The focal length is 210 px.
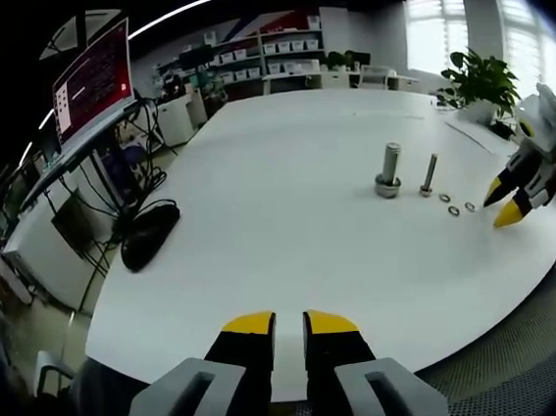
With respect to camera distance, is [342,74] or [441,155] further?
[342,74]

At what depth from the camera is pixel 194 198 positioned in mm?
314

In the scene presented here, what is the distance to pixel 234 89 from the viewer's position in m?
4.141

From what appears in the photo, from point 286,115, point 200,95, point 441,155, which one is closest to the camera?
point 441,155

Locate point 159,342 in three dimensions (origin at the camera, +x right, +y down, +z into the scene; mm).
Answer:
(-115, 125, 143)

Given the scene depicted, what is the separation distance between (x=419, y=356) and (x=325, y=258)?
0.129 metres

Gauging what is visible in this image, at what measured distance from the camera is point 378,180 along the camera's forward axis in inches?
9.68

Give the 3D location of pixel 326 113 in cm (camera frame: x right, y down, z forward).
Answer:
(14.1, -28.6, 56.5)

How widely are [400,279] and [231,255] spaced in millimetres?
171

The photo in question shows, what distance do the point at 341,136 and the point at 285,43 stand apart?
503.8cm

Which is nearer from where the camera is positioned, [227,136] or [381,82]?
[227,136]

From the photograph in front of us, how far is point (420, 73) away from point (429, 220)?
452.5 centimetres

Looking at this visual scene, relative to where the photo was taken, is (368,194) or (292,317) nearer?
(292,317)

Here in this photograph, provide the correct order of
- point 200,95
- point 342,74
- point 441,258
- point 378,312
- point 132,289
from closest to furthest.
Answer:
point 378,312 < point 441,258 < point 132,289 < point 342,74 < point 200,95

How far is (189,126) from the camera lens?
10.843ft

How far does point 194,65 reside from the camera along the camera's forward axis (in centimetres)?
294.1

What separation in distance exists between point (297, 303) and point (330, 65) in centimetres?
359.0

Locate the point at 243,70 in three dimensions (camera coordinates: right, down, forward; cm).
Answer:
(-82.9, -325.2, 408.6)

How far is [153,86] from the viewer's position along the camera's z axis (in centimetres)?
386.1

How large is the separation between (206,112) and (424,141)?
4.110 m

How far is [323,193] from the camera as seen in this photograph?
0.881 feet

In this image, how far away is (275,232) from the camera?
230mm

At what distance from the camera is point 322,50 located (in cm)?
380.6
